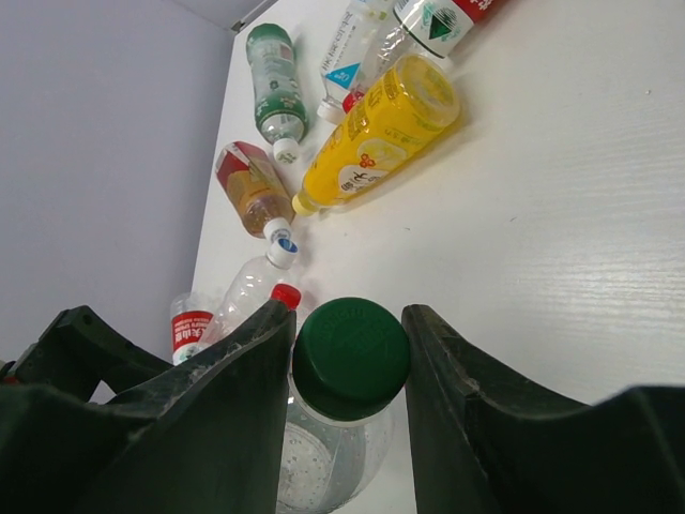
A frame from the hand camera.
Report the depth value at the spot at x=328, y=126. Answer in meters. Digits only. 0.558
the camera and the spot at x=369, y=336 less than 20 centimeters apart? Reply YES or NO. YES.
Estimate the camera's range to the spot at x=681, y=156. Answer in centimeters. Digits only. 25.9
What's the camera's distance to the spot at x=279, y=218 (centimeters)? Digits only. 54.0
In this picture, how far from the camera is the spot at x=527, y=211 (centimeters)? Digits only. 33.2
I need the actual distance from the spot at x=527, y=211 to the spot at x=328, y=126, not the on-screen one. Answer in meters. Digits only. 0.299
